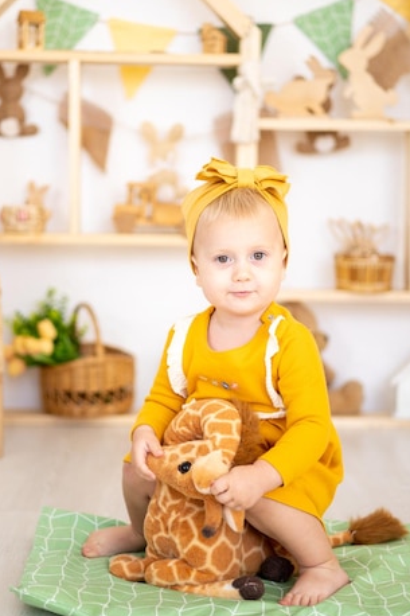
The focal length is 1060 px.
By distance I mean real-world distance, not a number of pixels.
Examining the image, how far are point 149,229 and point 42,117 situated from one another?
21.2 inches

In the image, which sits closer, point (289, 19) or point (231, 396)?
point (231, 396)

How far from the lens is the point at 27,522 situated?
2.24 metres

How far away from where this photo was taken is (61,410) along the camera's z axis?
3308 mm

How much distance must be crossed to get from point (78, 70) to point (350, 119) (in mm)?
866

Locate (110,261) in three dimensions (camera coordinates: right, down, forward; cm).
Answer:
(-31, -15, 352)

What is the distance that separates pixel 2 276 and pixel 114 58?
81cm

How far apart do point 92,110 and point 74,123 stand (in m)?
0.21

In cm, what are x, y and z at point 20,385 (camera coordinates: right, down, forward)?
(-61, 26, 352)

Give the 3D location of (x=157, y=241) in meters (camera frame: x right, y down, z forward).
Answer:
(-0.14, -0.20, 3.26)

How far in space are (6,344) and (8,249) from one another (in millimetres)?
322

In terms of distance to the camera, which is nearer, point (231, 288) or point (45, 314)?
point (231, 288)

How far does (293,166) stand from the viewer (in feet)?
11.6

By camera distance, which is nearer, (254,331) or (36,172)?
(254,331)

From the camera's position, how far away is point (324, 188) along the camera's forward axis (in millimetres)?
3537

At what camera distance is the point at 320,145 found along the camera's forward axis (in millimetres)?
3502

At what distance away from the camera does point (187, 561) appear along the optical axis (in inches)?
69.6

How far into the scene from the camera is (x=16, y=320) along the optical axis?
3.35 m

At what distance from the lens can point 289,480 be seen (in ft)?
5.58

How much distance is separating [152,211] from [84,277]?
35 centimetres

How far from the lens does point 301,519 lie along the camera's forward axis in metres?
1.74
